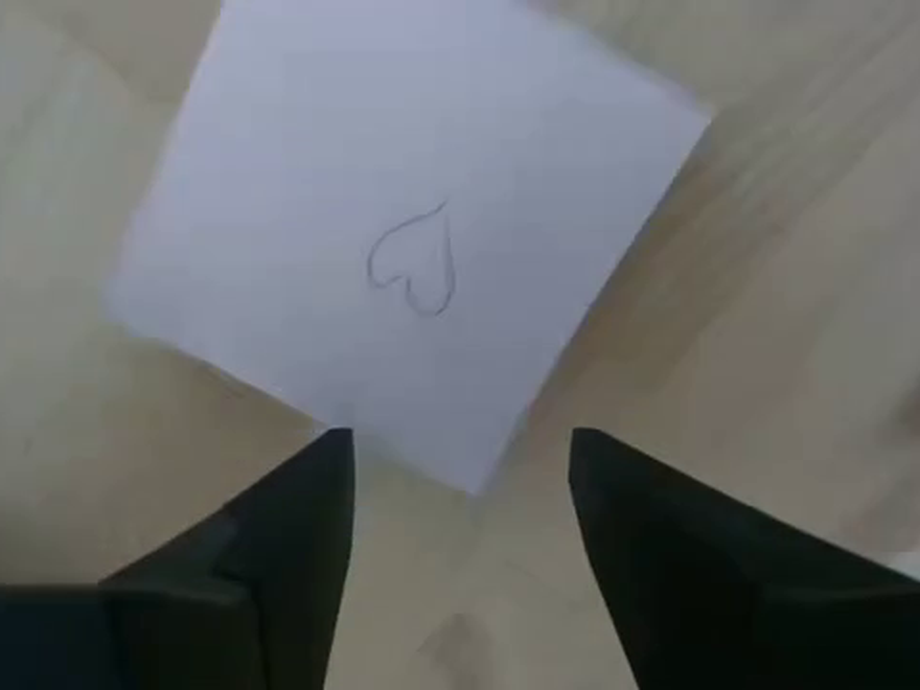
the heart at pixel (418, 263) depth along approach from the jaw tips: 0.6 cm
offset from gripper axis to the heart at pixel (418, 263): left: 0.9 cm, then up: 3.4 cm
